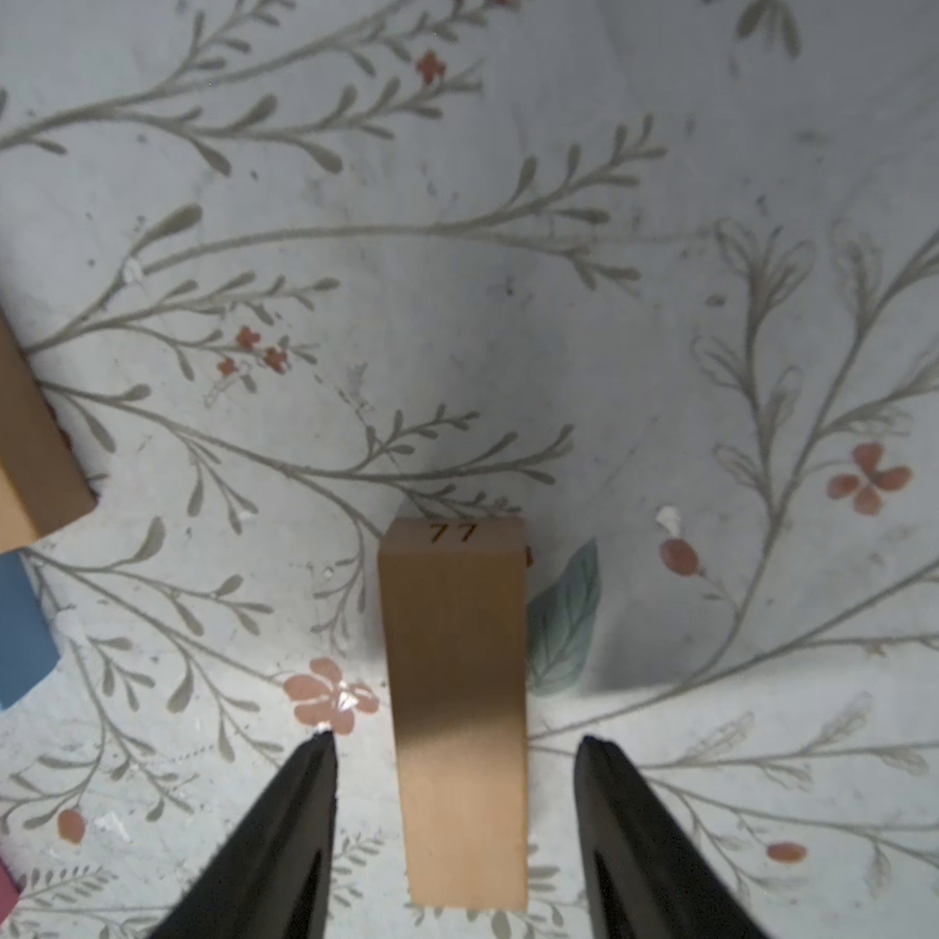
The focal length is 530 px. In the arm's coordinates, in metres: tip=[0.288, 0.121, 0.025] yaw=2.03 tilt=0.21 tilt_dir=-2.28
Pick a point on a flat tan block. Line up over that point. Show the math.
Flat tan block: pixel (456, 659)
Going straight down, the gripper lands at: (468, 757)
Error right in the image ≈ -0.003 m
Error up in the image ≈ 0.019 m
Image right, in the arm's axes = (cos(yaw), sin(yaw)) = (cos(2.03), sin(2.03)) = (-0.443, 0.896)
Image up, in the arm's axes = (-sin(yaw), cos(yaw)) = (-0.896, -0.443)
Move = error right · image right + error up · image up = -0.003 · (-0.443, 0.896) + 0.019 · (-0.896, -0.443) = (-0.016, -0.011) m
New position = tip + move = (0.288, 0.121) + (-0.016, -0.011) = (0.272, 0.110) m
Length of the move = √((-0.016)² + (-0.011)²) = 0.019 m
Already lined up (within 0.02 m)? 0.019 < 0.02, so yes
